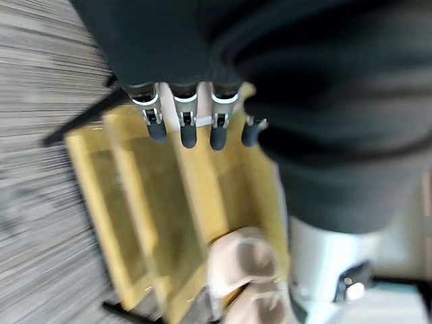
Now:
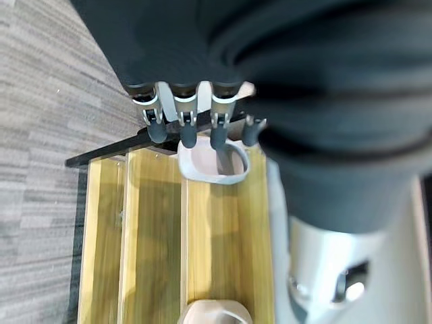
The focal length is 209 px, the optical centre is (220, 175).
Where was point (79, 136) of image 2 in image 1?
[42, 109]
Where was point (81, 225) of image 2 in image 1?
[81, 201]
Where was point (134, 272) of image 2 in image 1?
[152, 230]
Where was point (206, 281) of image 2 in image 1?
[221, 222]
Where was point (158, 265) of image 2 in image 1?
[171, 219]
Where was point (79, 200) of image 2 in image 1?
[69, 178]
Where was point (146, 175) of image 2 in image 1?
[134, 134]
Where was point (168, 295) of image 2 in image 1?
[188, 241]
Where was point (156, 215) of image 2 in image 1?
[155, 175]
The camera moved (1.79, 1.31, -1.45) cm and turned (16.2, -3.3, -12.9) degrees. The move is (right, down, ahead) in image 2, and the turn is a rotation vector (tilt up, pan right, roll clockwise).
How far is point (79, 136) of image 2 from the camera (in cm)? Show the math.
Match in image 1: (42, 109)
Lens distortion: small
With the camera's turn undone = (42, 109) rotated by (-16.2, 3.3, 12.9) degrees = (83, 139)
Shift in x = 83 − 79 = 4 px, too small to triangulate
Depth by eye ≈ 67.6 cm
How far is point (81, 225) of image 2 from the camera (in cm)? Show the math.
Match in image 1: (81, 201)
Lens distortion: small
With the camera's turn undone = (81, 201) rotated by (-16.2, 3.3, 12.9) degrees = (82, 230)
Shift in y = 230 − 225 = 5 px, too small to triangulate
Depth by eye ≈ 65.9 cm
